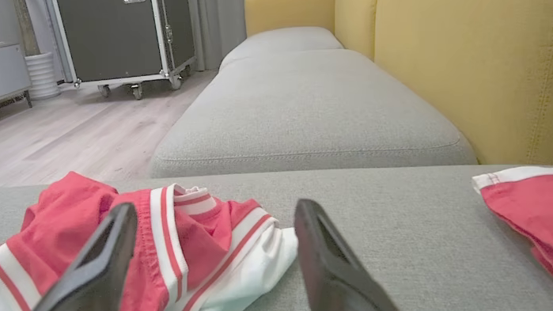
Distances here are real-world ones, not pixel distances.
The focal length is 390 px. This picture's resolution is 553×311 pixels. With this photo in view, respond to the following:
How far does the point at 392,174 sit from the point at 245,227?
0.25 meters

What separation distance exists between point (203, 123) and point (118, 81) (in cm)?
222.3

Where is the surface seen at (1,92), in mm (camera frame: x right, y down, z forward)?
(-1928, -453, 2490)

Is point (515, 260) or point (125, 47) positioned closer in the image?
point (515, 260)

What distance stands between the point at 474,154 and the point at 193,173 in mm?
462

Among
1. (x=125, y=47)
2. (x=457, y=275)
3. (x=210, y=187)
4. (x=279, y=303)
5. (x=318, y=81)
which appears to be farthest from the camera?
(x=125, y=47)

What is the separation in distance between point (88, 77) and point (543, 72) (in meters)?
2.74

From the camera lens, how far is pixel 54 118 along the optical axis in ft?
7.97

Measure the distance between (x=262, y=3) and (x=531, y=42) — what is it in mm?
2462

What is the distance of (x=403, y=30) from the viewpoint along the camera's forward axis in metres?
1.21

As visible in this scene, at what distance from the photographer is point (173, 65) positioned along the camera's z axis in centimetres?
280.6

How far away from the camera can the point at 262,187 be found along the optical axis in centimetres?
43.7

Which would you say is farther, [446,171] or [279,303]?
[446,171]

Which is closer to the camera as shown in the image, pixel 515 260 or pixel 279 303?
pixel 279 303

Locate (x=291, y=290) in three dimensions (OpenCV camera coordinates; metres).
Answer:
(0.010, 0.093, 0.269)

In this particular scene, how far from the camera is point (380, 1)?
1547 millimetres

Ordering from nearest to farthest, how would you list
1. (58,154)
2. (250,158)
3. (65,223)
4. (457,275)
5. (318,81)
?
(65,223) < (457,275) < (250,158) < (318,81) < (58,154)

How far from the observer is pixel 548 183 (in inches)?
13.25

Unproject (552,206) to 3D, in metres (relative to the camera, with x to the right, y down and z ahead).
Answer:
(0.195, 0.037, 0.307)

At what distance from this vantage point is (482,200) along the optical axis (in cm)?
39.1

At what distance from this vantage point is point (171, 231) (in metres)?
0.21

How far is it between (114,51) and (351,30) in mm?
1600

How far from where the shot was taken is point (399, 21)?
50.02 inches
